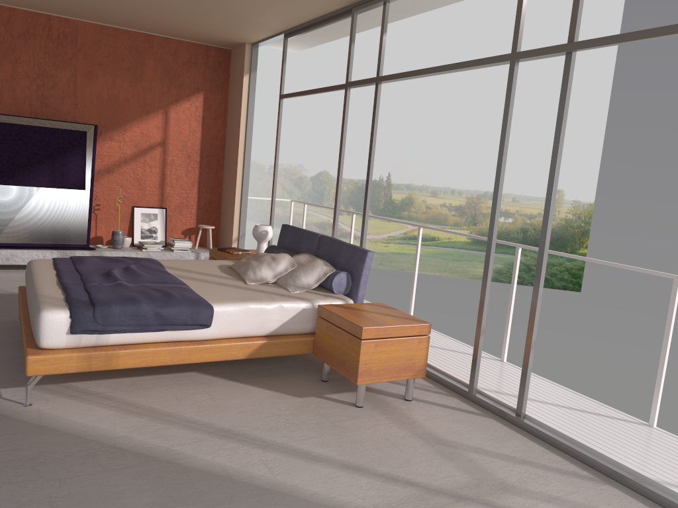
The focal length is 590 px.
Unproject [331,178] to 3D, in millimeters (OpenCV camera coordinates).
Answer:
(-325, -3207, 25059)

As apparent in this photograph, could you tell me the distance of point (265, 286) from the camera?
4736mm

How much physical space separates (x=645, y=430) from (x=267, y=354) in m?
2.55

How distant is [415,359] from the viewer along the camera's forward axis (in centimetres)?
402

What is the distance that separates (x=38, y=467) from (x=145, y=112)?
608 centimetres

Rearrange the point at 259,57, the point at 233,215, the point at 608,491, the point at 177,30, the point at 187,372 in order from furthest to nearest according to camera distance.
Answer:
the point at 259,57 > the point at 233,215 > the point at 177,30 > the point at 187,372 > the point at 608,491

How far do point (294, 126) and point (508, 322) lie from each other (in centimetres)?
2127

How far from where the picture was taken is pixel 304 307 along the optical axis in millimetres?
4349

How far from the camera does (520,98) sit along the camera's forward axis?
23.3 meters

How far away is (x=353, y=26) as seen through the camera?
5.69m

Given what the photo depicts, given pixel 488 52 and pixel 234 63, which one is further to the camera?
pixel 488 52

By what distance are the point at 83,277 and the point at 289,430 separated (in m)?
2.00

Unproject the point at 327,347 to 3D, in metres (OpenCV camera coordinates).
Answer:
(-0.08, 0.66, 4.16)

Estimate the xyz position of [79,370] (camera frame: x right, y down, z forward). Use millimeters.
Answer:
(-1580, 708, 3580)

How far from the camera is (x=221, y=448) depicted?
318 centimetres

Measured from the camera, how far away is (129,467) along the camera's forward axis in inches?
114

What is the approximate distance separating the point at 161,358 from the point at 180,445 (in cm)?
80

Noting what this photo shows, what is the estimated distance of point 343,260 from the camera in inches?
194

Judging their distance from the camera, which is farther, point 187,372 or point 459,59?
point 459,59

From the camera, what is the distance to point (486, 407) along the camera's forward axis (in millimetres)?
4064

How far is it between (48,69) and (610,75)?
21.3 metres

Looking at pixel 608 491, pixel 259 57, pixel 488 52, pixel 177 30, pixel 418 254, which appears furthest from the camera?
pixel 259 57
